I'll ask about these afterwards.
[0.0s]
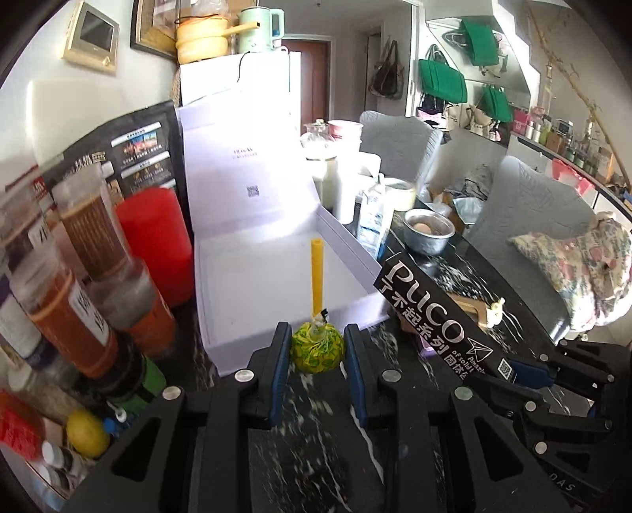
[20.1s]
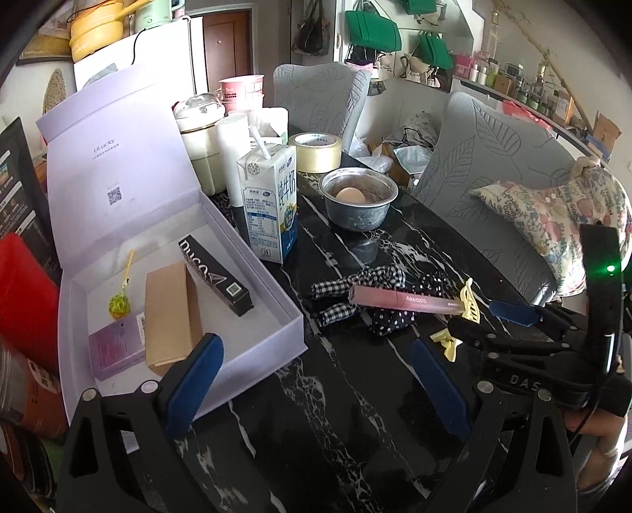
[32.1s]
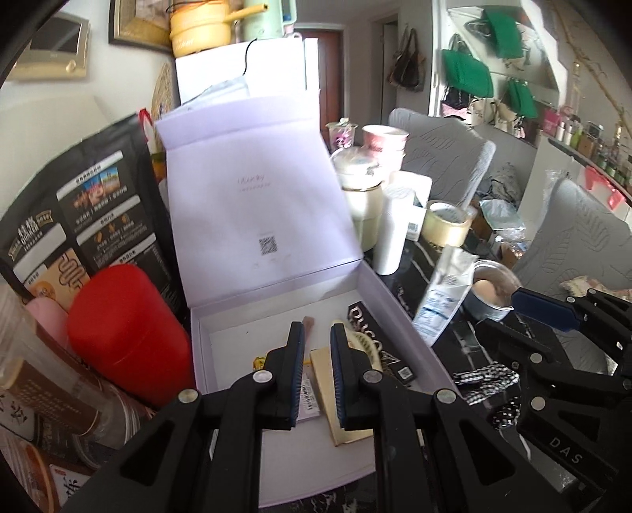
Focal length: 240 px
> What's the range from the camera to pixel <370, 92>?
It's roughly 240.4 centimetres from the lens.
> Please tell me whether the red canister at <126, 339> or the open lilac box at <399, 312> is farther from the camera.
The open lilac box.
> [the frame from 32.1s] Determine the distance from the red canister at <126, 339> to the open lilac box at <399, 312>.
Just about 26.0 centimetres.
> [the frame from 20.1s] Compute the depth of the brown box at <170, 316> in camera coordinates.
17.3 centimetres from the camera.
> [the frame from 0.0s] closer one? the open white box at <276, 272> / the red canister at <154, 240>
That's the red canister.
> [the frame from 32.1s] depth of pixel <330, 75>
Its depth is about 277.8 centimetres.
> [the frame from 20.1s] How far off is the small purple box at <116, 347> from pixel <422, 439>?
It's about 28.9 centimetres.
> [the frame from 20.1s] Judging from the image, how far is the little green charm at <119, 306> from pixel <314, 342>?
They're about 20.6 centimetres apart.
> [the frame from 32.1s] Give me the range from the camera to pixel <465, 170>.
Roughly 47.9 centimetres from the viewpoint.
